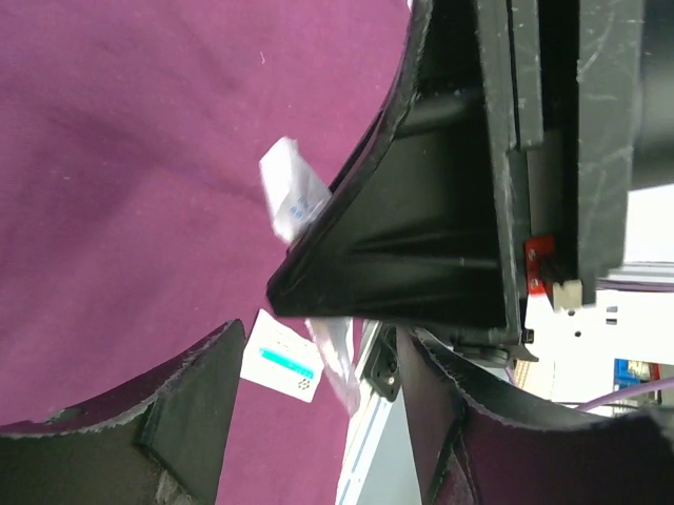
1. You're trying to reach the small white label at <281, 362>. Move left or right?
A: right
B: left
B: left
2. What's the approach distance from the fingertips to the cloth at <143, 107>?
A: 6.6cm
B: 13.1cm
B: 13.1cm
3. Is the gripper pointing at the white packet at <296, 192> tightly enough, meaning within 3cm?
A: Yes
B: No
B: No
4. How should I move, left or right, to get my gripper in line with the cloth?
A: right
B: left
B: left
